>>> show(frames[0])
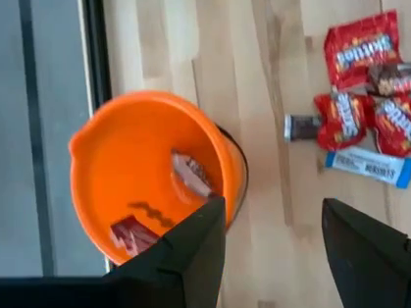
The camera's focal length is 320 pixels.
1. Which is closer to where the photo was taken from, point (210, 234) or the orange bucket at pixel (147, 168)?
point (210, 234)
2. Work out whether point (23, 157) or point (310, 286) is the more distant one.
point (23, 157)
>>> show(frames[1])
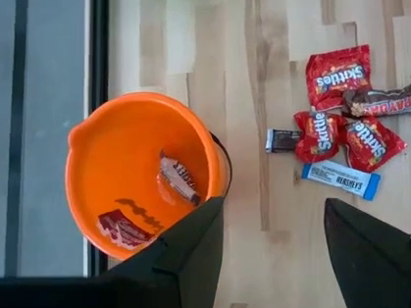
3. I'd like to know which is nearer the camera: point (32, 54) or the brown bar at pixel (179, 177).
the brown bar at pixel (179, 177)
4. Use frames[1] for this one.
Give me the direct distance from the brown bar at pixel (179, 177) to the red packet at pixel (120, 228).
approximately 0.101 m
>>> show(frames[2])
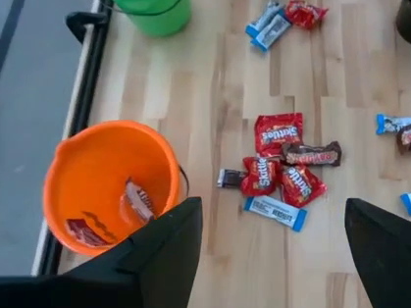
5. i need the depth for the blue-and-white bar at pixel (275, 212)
approximately 0.468 m
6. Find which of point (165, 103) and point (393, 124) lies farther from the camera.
point (165, 103)
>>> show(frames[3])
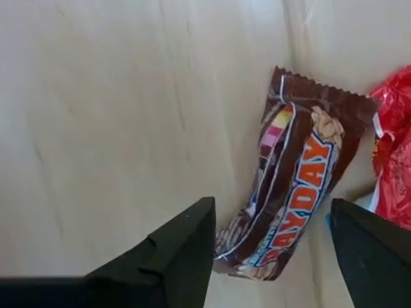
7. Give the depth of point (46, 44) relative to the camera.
approximately 0.124 m
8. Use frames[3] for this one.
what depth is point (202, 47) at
approximately 0.126 m
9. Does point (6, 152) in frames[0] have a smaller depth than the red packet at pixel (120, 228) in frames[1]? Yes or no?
no
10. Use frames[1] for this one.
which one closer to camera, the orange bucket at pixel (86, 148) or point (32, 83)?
the orange bucket at pixel (86, 148)
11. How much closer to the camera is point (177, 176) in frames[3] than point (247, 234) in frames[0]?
0.259 m
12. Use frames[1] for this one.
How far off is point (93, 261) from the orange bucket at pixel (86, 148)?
approximately 0.203 m
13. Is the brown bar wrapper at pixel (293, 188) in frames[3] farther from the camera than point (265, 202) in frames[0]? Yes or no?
no
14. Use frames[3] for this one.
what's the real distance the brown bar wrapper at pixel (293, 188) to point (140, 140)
approximately 0.065 m
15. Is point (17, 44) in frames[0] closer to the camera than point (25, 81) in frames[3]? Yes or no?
no
